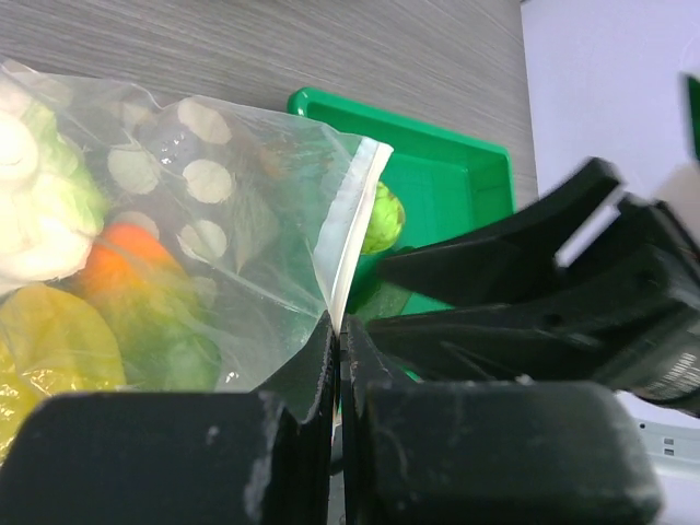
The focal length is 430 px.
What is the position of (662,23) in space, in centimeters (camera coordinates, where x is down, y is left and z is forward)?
(-39.9, -51.4, 70.3)

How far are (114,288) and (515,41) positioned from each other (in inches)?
32.79

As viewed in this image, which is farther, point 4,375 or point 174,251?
point 174,251

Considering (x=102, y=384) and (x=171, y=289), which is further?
(x=171, y=289)

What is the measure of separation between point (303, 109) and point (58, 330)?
0.703ft

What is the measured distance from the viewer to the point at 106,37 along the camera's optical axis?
0.28m

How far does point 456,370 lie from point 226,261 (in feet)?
0.47

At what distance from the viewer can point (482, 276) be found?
0.745 feet

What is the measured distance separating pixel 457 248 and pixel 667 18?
2.545ft

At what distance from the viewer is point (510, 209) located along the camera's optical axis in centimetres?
57.4

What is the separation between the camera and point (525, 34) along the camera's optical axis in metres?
0.85

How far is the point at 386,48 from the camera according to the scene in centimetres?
50.1

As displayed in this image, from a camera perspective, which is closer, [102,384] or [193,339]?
[102,384]

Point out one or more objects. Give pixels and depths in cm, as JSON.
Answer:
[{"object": "round green cabbage", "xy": [382, 217], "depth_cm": 35.2}]

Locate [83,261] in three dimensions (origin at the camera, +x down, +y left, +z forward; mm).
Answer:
(-1, 136, 217)

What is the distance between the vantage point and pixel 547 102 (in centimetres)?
82.5

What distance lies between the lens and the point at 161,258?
244 mm

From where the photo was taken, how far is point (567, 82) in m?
0.80
